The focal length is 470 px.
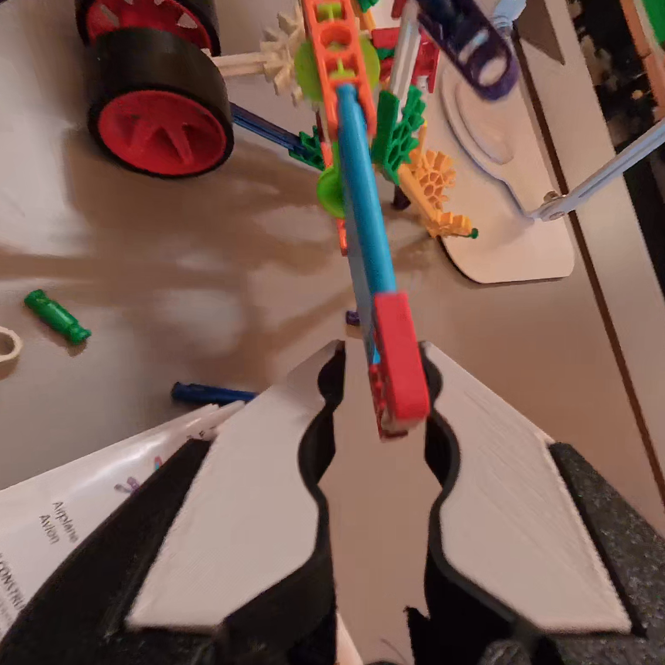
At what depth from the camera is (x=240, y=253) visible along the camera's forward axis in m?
0.199

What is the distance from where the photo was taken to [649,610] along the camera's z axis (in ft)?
0.181

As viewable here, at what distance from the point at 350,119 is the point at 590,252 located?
1.234 feet

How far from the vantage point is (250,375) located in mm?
182

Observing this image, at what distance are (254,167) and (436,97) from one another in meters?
0.163

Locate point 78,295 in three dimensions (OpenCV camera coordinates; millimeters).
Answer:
(-77, -9, 159)

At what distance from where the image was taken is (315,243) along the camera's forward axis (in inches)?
8.79

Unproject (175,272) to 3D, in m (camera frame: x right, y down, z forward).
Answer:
(-0.054, -0.019, 0.180)

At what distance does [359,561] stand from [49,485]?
0.111 m

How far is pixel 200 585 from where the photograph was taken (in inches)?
2.56

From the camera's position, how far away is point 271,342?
0.192 metres

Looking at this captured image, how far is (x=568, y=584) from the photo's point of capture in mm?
60

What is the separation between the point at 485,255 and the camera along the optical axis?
0.299 m
